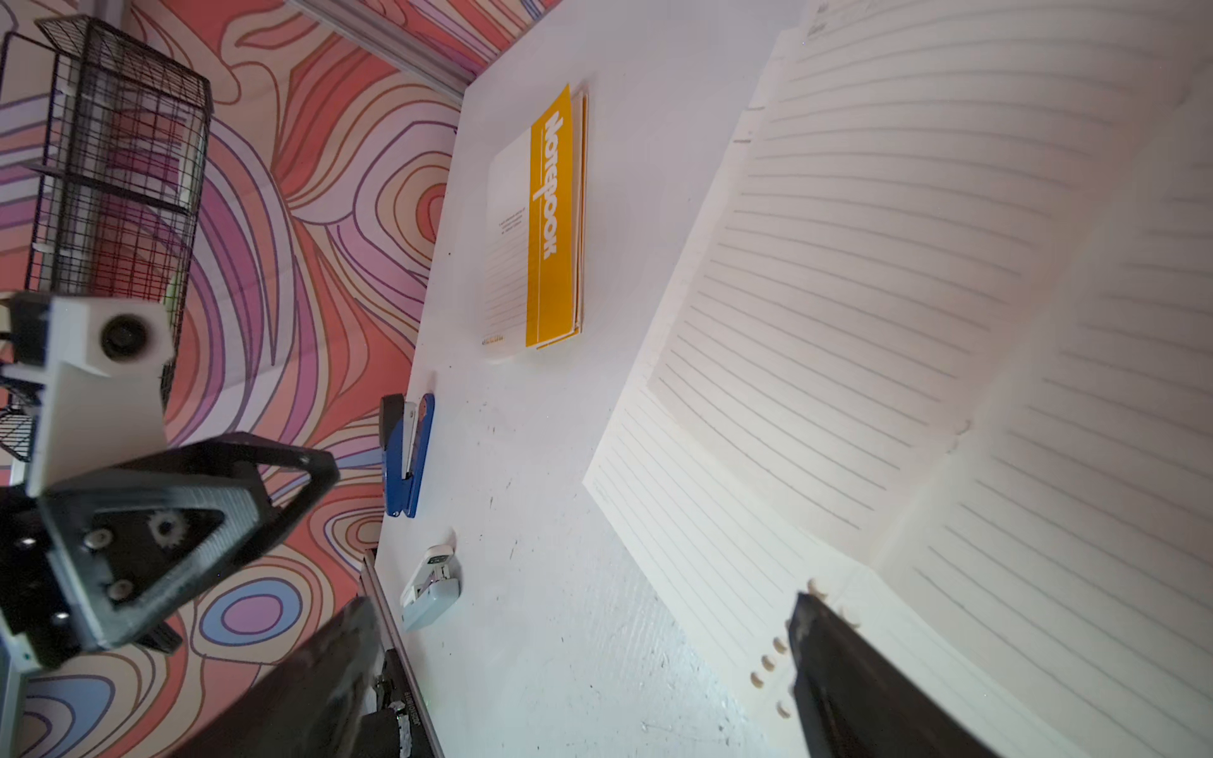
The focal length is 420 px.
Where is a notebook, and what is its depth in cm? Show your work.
Location: (537, 172)
Edge pixels: (531, 348), (537, 120)
Span in pixels = √((537 - 531)² + (348 - 120)²) = 228 px
Real span ≈ 21.1 cm
Depth = focal length · real span / span in pixels = 420 · 21.1 / 228 = 38.9 cm
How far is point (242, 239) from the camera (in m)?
0.56
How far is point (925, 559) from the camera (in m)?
0.14
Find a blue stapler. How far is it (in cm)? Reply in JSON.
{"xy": [406, 419], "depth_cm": 53.9}
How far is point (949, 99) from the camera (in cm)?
15.9
